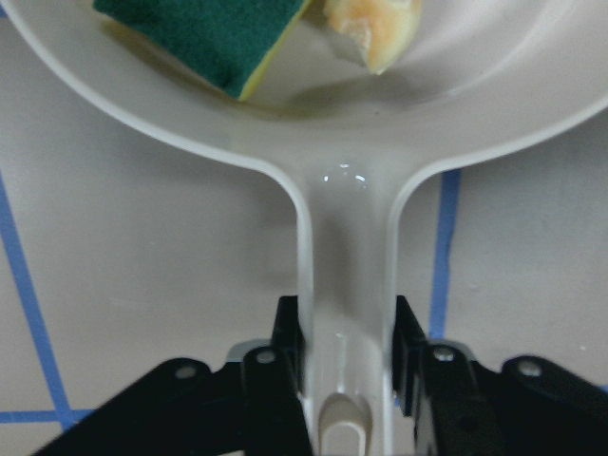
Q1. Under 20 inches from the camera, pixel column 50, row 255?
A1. Yes

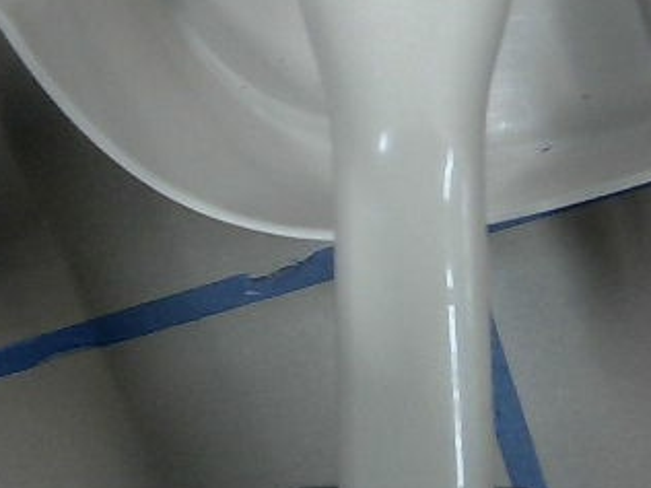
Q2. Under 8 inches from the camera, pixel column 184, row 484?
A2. No

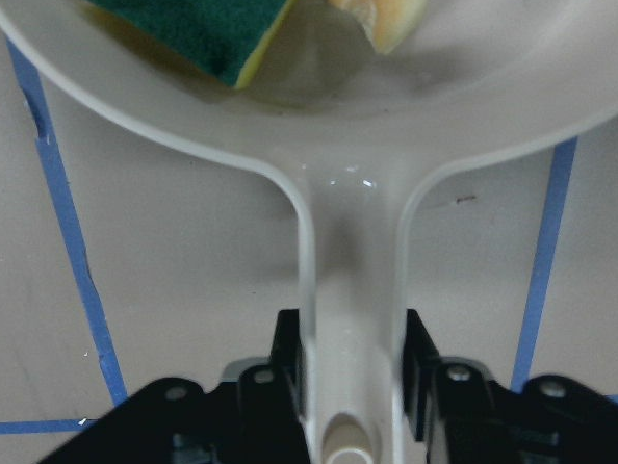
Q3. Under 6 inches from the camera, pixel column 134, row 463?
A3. Yes

